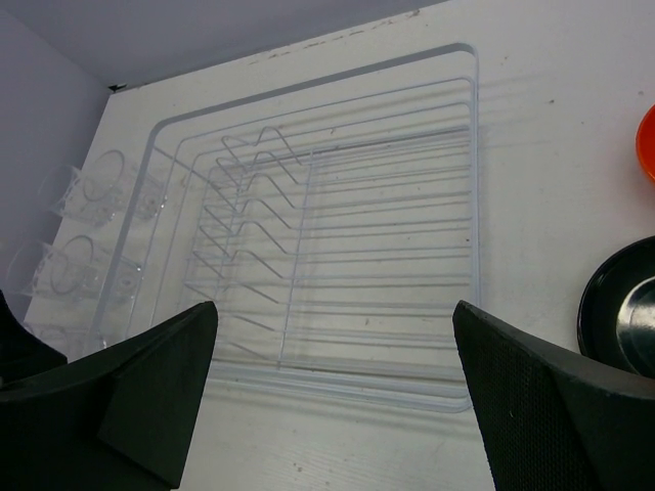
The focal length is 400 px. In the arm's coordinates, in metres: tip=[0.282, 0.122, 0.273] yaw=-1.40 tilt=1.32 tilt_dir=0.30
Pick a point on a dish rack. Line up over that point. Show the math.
Dish rack: pixel (475, 256)
Where the gripper would land: (459, 374)
Gap right in the image ~ 0.029 m
Gap up in the image ~ 0.109 m
Image right, in the arm's axes = (cos(yaw), sin(yaw)) = (cos(-1.40), sin(-1.40)) = (0.170, -0.985)
Image up, in the arm's axes = (-sin(yaw), cos(yaw)) = (0.985, 0.170)
Move = gap right * image right + gap up * image up = 0.029 * (0.170, -0.985) + 0.109 * (0.985, 0.170) = (0.112, -0.010) m
Target = tip + move = (0.282, 0.122) + (0.112, -0.010) = (0.394, 0.112) m
Length of the move = sqrt(0.112**2 + (-0.010)**2) = 0.112 m
Lined up already (within 0.02 m)? 0.112 >= 0.02, so no
